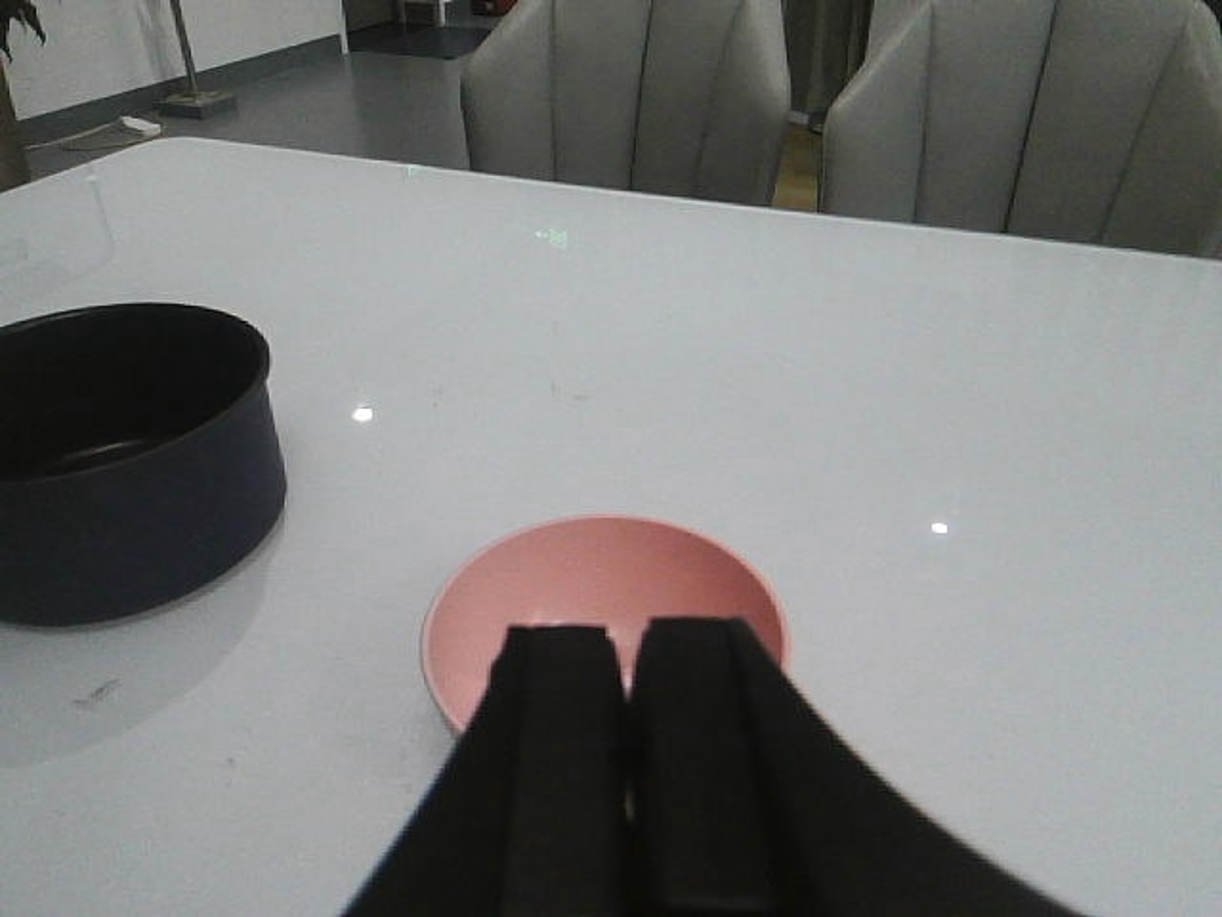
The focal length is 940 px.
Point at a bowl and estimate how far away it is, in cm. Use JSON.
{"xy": [608, 572], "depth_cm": 41.0}
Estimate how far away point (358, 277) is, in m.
0.764
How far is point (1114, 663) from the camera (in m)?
0.411
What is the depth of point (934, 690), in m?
0.398
